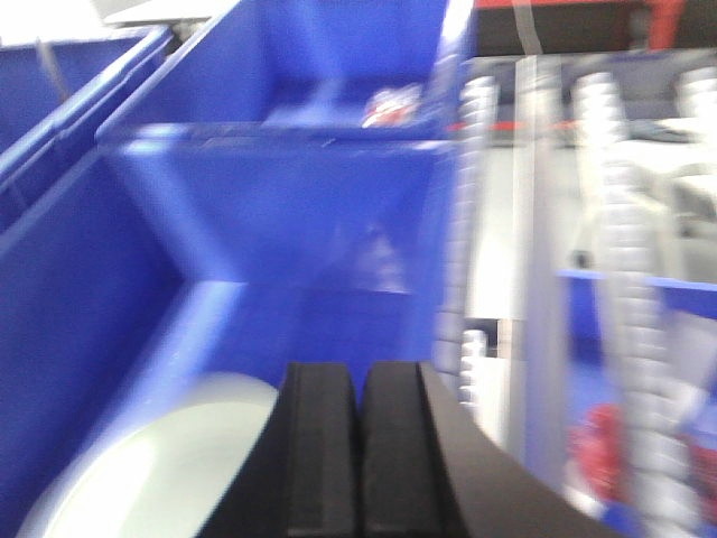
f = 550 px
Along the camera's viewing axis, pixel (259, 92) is 876 mm out.
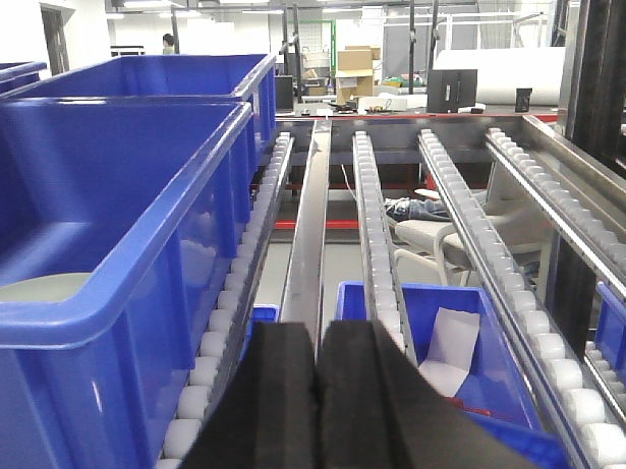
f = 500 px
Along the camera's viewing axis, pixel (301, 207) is 716 mm out.
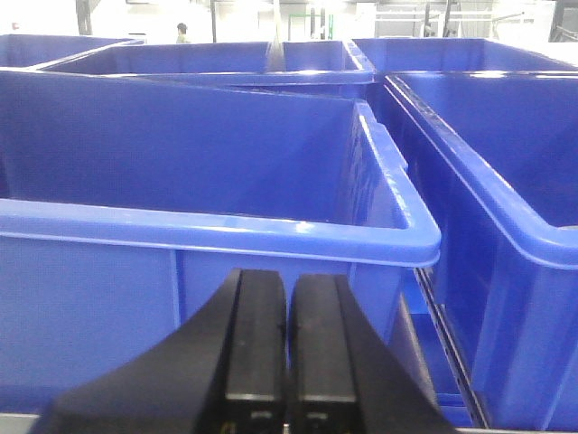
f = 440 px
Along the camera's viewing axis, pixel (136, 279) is 264 mm out.
